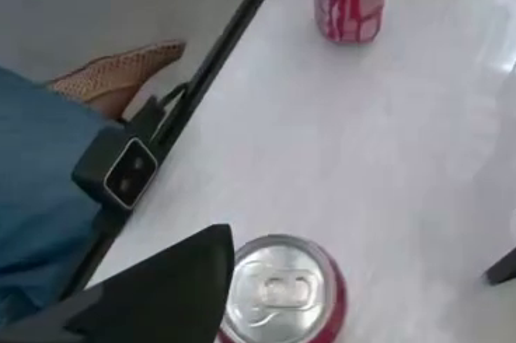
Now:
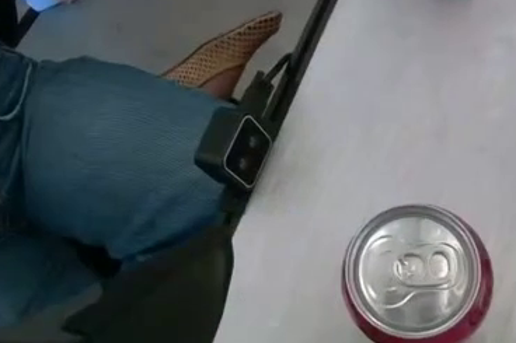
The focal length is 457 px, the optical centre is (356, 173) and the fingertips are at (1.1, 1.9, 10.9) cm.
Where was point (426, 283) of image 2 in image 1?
[286, 304]
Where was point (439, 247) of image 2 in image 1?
[301, 273]
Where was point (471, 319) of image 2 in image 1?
[325, 339]
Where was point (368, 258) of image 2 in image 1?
[237, 280]
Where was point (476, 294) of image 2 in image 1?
[328, 317]
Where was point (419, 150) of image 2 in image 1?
[300, 187]
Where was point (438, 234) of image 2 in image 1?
[301, 262]
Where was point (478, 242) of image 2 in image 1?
[337, 272]
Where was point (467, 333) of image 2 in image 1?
out of view
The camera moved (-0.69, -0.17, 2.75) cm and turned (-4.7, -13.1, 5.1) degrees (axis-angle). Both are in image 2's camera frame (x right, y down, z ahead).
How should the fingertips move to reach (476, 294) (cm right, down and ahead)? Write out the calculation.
In image 1: (328, 317)
Lens distortion: small
Corrected for the turn = (328, 317) rotated by (4.7, 13.1, -5.1) degrees = (444, 276)
Disparity in x = 444 − 476 = -32 px
Pixels from centre = 444 − 356 = 88 px
Depth = (focal length × move right − pixels from centre × move ahead) ÷ disparity = (457 × (-0.69) − 88 × 2.75) ÷ (-32) = (-315.33 − 242) ÷ (-32) = -557.33 ÷ (-32) = 17.4 cm
Right of the camera = (x − centre x) × depth ÷ focal length = (476 − 356) × 17.4 ÷ 457 = 4.6 cm
Down from the camera = (y − centre y) × depth ÷ focal length = (294 − 173) × 17.4 ÷ 457 = 4.6 cm
From the fingertips = (right, down, depth) − fingertips = (4.6, 4.6, 17.4) − (1.1, 1.9, 10.9) = (3.5, 2.7, 6.5) cm
Between the fingers? no
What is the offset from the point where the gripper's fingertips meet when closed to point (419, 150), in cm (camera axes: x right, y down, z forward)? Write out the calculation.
In image 1: (300, 187)
Lens distortion: small, but the parallax is too slight for a reliable depth
Depth ≈ 34.0 cm
Right of the camera = (x − centre x) × depth ÷ focal length = (419 − 356) × 34.0 ÷ 457 = 4.7 cm
Down from the camera = (y − centre y) × depth ÷ focal length = (150 − 173) × 34.0 ÷ 457 = -1.7 cm
From the fingertips = (right, down, depth) − fingertips = (4.7, -1.7, 34.0) − (1.1, 1.9, 10.9) = (3.6, -3.6, 23.1) cm
Between the fingers? no
